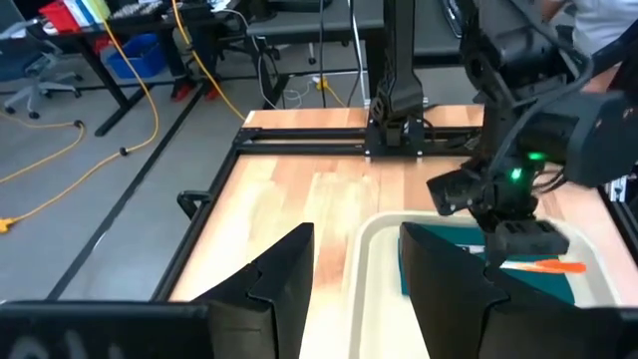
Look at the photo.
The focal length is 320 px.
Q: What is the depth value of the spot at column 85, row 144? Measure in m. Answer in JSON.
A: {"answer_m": 2.456}
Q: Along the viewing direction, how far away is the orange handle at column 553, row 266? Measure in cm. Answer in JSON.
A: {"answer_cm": 47.2}
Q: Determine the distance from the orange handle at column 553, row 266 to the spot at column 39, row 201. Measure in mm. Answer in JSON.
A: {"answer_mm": 2716}
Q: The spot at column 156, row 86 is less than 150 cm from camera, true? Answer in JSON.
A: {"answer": false}
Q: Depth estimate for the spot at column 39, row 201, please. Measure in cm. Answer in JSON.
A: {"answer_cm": 208.2}
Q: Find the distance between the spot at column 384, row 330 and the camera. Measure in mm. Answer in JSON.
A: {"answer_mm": 452}
